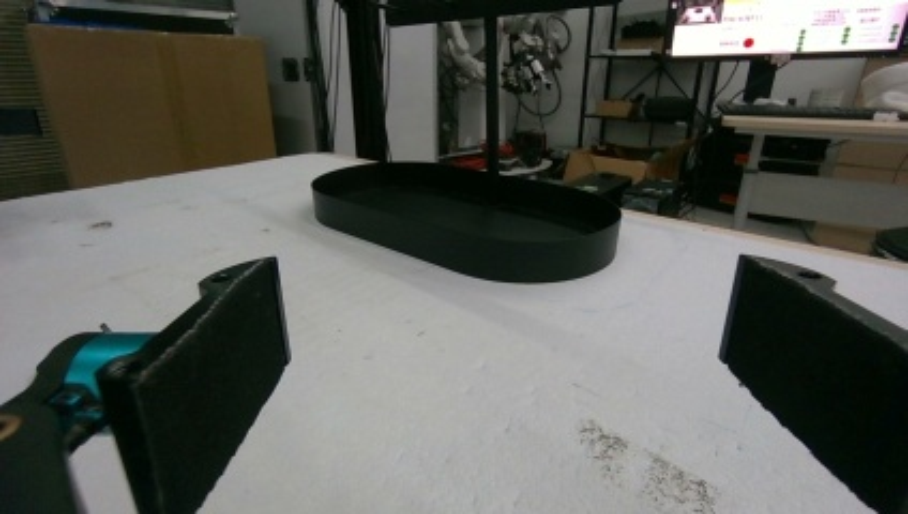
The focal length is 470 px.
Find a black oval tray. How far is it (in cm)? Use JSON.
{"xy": [478, 213], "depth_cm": 44.4}
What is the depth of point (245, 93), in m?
1.788
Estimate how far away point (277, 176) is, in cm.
61.8
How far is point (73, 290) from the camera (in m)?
0.301
